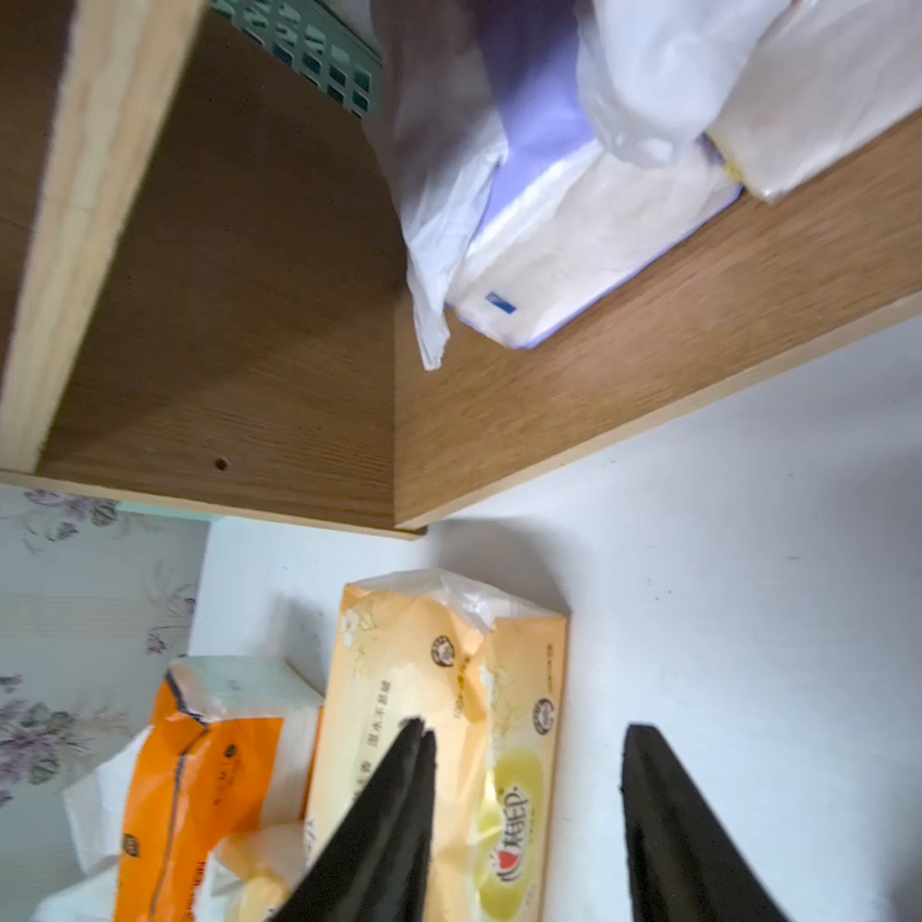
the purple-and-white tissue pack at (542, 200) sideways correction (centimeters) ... right 0.6
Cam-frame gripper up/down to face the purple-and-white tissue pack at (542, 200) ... up
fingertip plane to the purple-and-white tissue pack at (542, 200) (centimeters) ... 9.9
